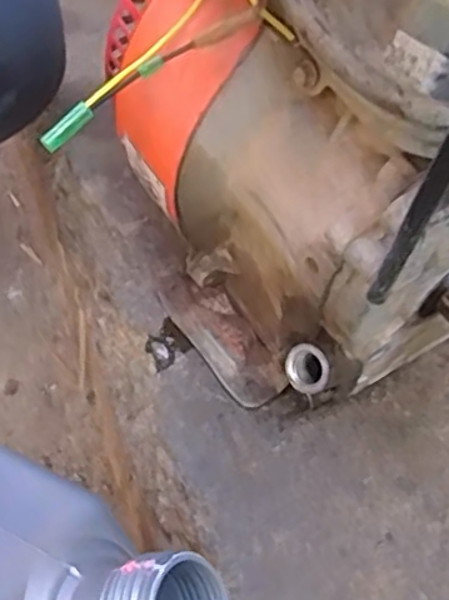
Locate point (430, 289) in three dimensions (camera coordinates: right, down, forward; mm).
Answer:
(90, -3, 327)

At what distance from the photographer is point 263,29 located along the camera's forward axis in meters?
0.31

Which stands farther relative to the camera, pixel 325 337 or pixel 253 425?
pixel 253 425

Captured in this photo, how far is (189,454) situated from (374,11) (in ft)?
0.72

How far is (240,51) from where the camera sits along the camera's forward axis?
315 mm

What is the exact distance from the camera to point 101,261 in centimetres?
46.8

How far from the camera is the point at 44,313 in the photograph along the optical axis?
554 millimetres

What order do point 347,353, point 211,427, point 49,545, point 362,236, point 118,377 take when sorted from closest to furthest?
point 49,545 → point 362,236 → point 347,353 → point 211,427 → point 118,377

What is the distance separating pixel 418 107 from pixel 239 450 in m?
0.20

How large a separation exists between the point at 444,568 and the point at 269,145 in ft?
0.75

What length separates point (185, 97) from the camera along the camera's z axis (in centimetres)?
33.4

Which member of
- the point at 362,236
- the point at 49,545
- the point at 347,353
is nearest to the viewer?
the point at 49,545

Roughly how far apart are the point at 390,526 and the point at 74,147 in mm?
318

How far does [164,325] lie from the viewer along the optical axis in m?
0.42

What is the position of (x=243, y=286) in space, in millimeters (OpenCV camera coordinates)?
(10, -6, 415)

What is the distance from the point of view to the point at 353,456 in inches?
15.45

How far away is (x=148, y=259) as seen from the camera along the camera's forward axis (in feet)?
1.49

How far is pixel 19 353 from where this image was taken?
534mm

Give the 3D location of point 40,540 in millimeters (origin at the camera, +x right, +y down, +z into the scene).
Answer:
(-49, 64, 182)

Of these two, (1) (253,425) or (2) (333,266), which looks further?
(1) (253,425)

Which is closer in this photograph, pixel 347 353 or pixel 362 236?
pixel 362 236

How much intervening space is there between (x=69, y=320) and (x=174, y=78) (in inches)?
10.11

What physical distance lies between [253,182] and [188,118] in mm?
40
